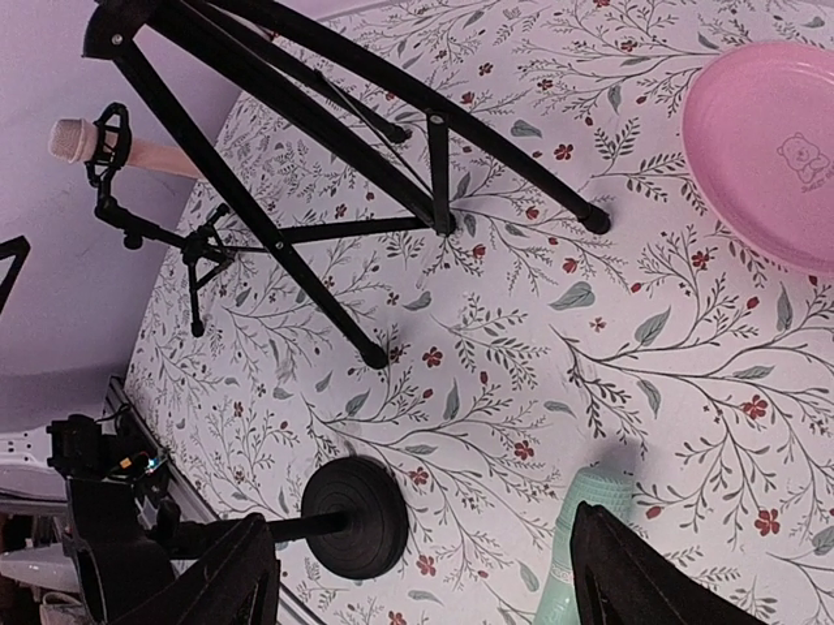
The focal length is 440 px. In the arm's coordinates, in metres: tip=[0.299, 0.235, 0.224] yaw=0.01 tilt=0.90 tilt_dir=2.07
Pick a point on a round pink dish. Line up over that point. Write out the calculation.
Round pink dish: pixel (769, 150)
Where the gripper would land: (579, 476)
Offset right in the image ≈ 0.178 m
Offset up in the image ≈ 0.200 m
Image right, in the arm's axes = (cos(yaw), sin(yaw)) = (cos(0.01), sin(0.01)) = (1.000, 0.010)
Image up, in the arm's axes = (-sin(yaw), cos(yaw)) = (-0.010, 1.000)
Move = offset right · image right + offset up · image up = 0.178 · (1.000, 0.010) + 0.200 · (-0.010, 1.000) = (0.176, 0.202) m
Target = tip + move = (0.299, 0.235) + (0.176, 0.202) = (0.475, 0.437) m
Distance to move = √(0.176² + 0.202²) = 0.268 m
Lined up already (within 0.02 m)? 0.268 ≥ 0.02, so no
